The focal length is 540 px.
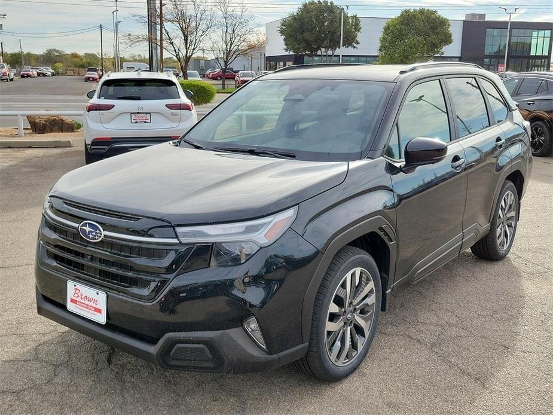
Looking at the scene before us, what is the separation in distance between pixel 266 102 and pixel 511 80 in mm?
10420

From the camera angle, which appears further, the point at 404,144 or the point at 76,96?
the point at 76,96

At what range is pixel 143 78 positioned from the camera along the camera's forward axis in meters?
8.88

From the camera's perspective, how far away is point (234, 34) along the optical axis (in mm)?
39875

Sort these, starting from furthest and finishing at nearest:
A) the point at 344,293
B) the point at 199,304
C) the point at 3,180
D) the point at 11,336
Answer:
1. the point at 3,180
2. the point at 11,336
3. the point at 344,293
4. the point at 199,304

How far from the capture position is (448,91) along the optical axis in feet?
13.7

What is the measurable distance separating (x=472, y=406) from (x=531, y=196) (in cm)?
611

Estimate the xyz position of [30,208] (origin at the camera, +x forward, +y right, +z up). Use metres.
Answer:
(6.87, -3.11, -0.02)

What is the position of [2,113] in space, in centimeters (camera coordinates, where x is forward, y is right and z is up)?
(1265, -639, 219)

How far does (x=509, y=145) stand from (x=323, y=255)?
2930 mm

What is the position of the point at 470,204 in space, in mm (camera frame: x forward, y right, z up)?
(4262, 1524, 26)

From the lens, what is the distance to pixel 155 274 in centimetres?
254

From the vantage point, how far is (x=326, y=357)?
9.59 ft

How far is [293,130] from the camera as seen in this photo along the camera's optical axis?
375cm

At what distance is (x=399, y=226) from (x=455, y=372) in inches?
36.7

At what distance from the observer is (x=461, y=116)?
4.25m

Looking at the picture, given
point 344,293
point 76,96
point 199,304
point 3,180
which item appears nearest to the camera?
point 199,304

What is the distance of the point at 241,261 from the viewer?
8.22 ft

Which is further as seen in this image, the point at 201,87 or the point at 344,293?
the point at 201,87

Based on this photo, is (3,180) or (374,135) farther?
(3,180)

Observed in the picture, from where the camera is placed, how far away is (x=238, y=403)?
9.51 ft

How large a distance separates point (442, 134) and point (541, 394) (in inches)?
72.9

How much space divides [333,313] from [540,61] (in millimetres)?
85569
